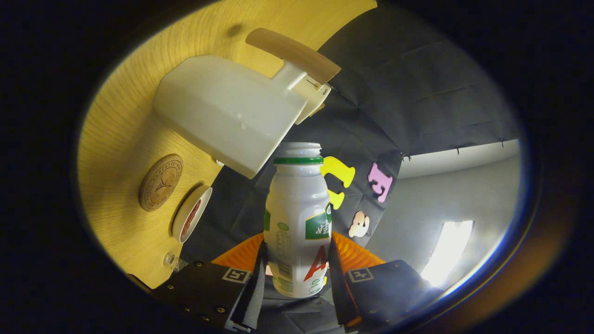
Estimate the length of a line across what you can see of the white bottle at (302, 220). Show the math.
True size ≈ 5.0 cm
Opposite edges: (264, 218), (331, 222)
Size in the image = √((331 − 264)² + (222 − 218)²) = 67 px
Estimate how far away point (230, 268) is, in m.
0.065
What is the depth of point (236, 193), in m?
0.761
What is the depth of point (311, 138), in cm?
102.5
